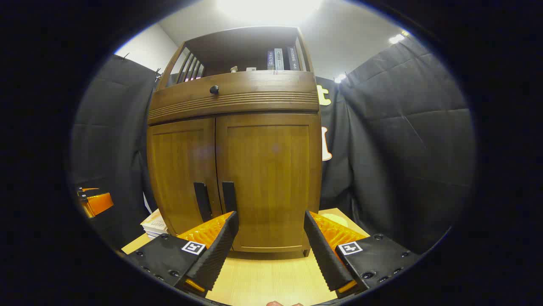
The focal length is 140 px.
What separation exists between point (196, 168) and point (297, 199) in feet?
0.971

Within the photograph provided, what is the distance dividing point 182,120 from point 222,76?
0.188 metres

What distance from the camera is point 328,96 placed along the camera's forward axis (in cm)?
115.1

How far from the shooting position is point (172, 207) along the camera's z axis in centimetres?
35.6

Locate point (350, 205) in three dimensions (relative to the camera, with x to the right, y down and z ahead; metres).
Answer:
(0.648, 0.461, 0.926)

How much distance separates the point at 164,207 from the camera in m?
0.357

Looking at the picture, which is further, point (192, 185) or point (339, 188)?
point (339, 188)

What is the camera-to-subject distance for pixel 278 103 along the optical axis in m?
0.320

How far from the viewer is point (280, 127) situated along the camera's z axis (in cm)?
33.0

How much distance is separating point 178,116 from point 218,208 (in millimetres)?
332

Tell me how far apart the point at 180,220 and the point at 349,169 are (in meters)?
1.188

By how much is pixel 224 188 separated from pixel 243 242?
9.64 inches

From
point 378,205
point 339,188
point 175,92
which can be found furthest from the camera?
point 339,188

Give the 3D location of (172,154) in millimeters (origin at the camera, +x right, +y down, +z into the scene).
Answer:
(-305, -5, 332)

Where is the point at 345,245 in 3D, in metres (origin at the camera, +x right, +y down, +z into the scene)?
(0.050, 0.069, 0.064)

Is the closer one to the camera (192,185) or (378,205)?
(192,185)

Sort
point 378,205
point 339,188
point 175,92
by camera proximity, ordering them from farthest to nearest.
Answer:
point 339,188, point 378,205, point 175,92

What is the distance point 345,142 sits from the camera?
41.99 inches

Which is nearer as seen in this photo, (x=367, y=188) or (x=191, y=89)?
(x=191, y=89)

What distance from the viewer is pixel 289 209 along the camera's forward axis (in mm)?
354

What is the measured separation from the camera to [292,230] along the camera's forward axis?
366mm

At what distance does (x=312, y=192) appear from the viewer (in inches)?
13.73

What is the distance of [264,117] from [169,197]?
435 millimetres
